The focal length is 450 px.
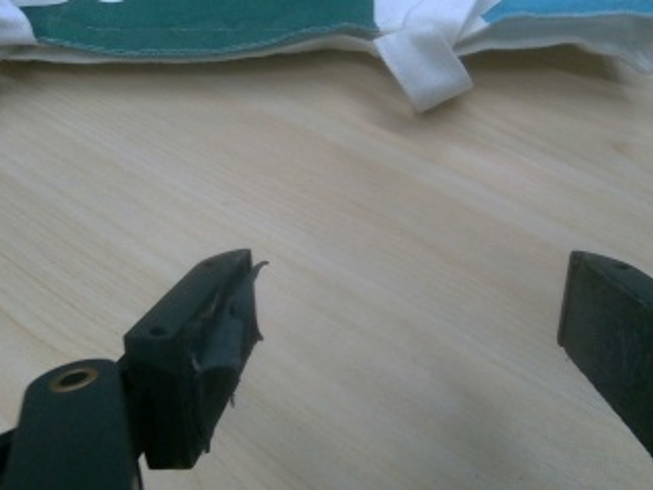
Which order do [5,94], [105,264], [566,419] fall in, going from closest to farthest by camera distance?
[566,419] < [105,264] < [5,94]

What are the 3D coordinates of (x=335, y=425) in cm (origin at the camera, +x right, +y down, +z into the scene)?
(0.3, 5.5, 13.6)

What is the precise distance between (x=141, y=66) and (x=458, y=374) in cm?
22.0

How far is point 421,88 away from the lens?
0.667 feet

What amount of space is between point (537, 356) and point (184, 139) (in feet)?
0.559

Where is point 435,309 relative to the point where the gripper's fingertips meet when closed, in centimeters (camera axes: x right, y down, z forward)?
(1.9, 1.6, 4.2)

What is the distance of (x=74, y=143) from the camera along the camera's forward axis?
8.24 inches

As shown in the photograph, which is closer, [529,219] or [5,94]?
[529,219]

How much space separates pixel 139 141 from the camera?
0.207 m

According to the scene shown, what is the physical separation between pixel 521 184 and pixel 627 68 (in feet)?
0.354

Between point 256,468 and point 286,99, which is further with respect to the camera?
point 286,99

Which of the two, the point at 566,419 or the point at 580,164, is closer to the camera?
the point at 566,419

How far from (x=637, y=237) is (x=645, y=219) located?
1.0 centimetres

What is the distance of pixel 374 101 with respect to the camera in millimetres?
213

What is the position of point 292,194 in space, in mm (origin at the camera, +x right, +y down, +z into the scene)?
(-13, -20, 183)

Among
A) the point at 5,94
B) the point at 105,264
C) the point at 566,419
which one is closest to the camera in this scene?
the point at 566,419

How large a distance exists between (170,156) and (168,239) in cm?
4.5

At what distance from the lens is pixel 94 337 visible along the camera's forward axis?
6.18 inches

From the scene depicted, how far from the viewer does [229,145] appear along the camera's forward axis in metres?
0.201

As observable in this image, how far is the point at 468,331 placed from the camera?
0.484 ft

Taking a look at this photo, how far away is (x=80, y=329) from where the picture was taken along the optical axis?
15.9cm

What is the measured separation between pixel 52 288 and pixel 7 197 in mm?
54

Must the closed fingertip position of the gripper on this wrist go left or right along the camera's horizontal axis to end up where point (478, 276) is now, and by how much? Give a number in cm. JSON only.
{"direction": "right", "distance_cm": 3.7}

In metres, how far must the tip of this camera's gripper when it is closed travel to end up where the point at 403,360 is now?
0.046

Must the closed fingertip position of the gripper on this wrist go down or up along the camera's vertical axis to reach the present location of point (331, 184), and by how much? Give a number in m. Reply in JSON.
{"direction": "up", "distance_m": 0.031}

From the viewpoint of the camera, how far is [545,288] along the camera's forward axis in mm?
155

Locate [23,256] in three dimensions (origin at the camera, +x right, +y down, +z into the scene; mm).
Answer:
(-113, 4, 177)
